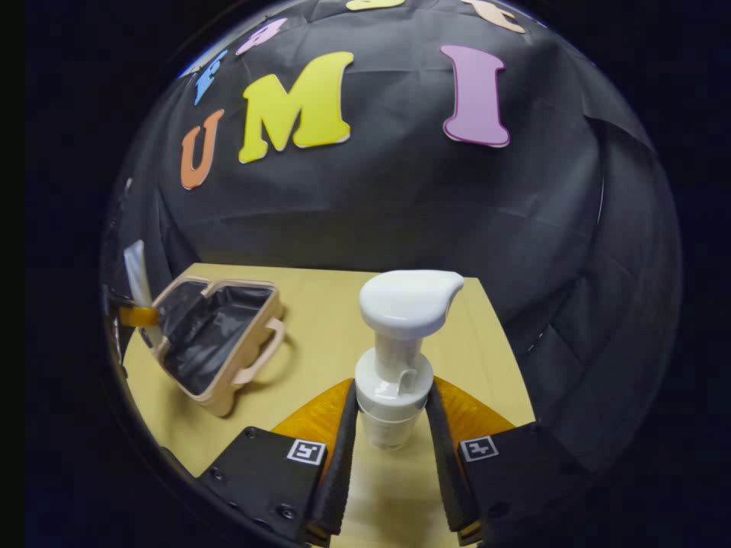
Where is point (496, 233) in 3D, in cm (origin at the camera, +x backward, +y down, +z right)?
(-60.0, -13.3, 34.8)

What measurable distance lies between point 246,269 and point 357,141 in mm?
570

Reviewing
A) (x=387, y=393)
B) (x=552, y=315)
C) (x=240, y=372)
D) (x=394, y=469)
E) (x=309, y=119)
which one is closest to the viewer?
(x=387, y=393)

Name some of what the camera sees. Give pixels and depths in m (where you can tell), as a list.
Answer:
- open suitcase (217, 346)
- white pump bottle (400, 352): 0.095 m
- yellow table (330, 304): 0.596 m

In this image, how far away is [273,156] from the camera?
579 mm

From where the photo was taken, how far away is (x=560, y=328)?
2.241 feet

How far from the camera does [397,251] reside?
2.234 ft

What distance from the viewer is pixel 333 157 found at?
1.838 feet

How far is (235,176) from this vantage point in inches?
24.34

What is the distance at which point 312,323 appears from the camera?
1.756 ft

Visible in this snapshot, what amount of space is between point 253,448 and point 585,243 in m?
0.885

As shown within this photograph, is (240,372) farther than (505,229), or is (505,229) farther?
(505,229)

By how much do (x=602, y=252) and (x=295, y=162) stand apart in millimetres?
936

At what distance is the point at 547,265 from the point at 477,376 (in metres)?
0.496

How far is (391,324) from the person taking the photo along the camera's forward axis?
0.274 feet

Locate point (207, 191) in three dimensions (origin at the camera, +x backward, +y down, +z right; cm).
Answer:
(-66.3, -32.0, -52.4)

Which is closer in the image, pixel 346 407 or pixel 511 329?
pixel 346 407

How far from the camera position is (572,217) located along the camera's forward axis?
52.4cm
